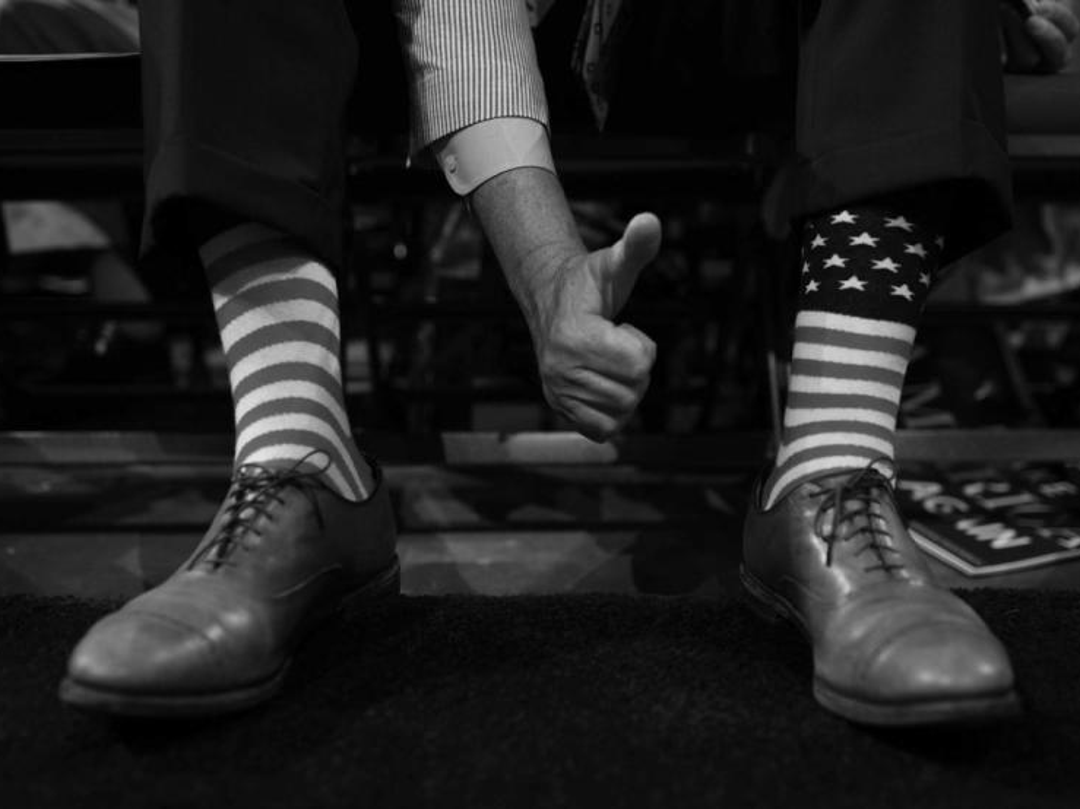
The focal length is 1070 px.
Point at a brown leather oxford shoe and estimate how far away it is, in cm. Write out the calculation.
Location: (240, 599)
Opposite edges: (79, 707), (386, 494)
Span in pixels = sqrt((386 - 79)^2 + (707 - 494)^2) = 374 px
Physical span ≈ 21.6 cm
Distance from the camera = focal length * physical span / span in pixels = 1070 * 21.6 / 374 = 61.8 cm
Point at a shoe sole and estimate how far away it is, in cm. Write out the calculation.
Location: (221, 697)
Opposite edges: (69, 706), (396, 595)
Span in pixels = sqrt((396 - 69)^2 + (706 - 595)^2) = 345 px
Physical span ≈ 18.4 cm
Distance from the camera = focal length * physical span / span in pixels = 1070 * 18.4 / 345 = 57.1 cm
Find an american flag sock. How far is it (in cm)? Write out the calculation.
Location: (854, 339)
Opposite edges: (766, 508), (892, 205)
Span in pixels = sqrt((892 - 766)^2 + (508 - 205)^2) = 328 px
Physical span ≈ 21.0 cm
Distance from the camera = focal length * physical span / span in pixels = 1070 * 21.0 / 328 = 68.5 cm
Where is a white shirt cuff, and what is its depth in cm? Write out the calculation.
Location: (491, 151)
Opposite edges: (439, 164), (548, 137)
Span in pixels = sqrt((548 - 439)^2 + (164 - 137)^2) = 112 px
Physical span ≈ 7.2 cm
Distance from the camera = focal length * physical span / span in pixels = 1070 * 7.2 / 112 = 68.8 cm
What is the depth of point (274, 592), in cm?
62.9
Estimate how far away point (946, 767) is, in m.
0.553
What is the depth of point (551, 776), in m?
0.546
